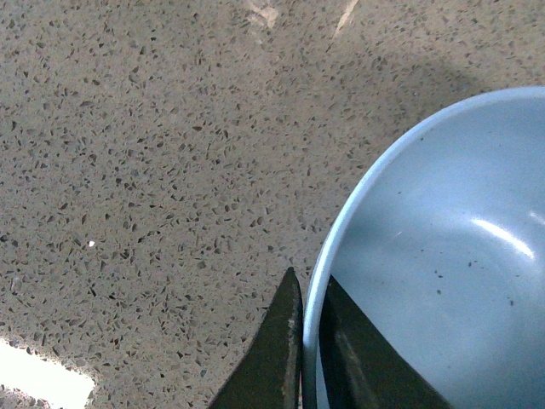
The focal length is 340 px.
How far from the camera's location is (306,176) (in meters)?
0.140

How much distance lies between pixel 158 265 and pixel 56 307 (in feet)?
0.130

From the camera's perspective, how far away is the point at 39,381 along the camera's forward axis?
0.120m

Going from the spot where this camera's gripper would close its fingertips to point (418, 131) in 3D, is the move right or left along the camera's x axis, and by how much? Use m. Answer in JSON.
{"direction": "right", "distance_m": 0.025}

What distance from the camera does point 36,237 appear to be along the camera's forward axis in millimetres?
128

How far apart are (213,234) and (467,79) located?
0.436ft

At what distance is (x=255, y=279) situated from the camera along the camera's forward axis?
5.20 inches

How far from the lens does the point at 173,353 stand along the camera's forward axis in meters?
0.126

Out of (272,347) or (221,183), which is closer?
(272,347)

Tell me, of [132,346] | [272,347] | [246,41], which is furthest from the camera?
[246,41]

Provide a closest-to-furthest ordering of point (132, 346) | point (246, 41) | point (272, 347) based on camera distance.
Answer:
point (272, 347) < point (132, 346) < point (246, 41)

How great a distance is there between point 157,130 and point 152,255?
1.97 inches

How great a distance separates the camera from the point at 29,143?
0.133 meters

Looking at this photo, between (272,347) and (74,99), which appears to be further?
(74,99)

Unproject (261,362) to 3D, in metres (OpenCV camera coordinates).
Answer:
(-0.002, 0.029, 0.064)

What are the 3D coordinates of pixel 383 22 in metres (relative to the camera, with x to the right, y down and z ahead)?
(0.051, -0.086, 0.154)

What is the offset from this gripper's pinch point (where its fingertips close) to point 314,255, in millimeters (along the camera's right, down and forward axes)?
(8, -3, 33)

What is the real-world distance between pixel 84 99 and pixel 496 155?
6.06 inches

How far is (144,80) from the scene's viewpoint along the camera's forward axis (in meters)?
0.141

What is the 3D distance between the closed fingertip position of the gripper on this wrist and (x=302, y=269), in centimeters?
3.2

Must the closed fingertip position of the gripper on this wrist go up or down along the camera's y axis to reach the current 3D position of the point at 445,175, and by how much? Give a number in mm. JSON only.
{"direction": "up", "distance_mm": 33}

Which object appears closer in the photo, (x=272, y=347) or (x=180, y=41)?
(x=272, y=347)

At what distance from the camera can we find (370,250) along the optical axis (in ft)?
0.397

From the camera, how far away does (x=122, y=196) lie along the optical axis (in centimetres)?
13.3

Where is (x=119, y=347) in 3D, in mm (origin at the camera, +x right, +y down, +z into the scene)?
(-56, 51, 124)

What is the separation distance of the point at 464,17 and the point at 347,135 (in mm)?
85

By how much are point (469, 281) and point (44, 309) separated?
16.0 centimetres
